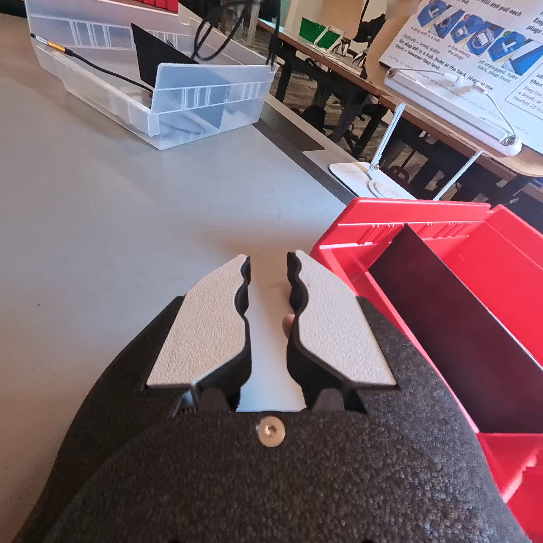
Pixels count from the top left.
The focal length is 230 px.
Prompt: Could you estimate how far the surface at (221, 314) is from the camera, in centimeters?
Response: I'd say 8.6 cm.

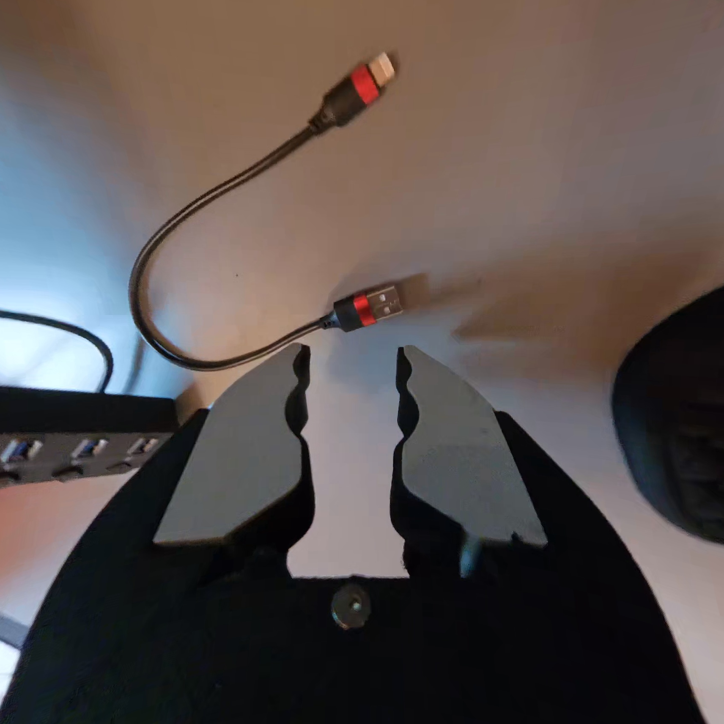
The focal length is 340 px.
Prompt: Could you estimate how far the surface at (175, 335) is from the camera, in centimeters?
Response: I'd say 17.0 cm.

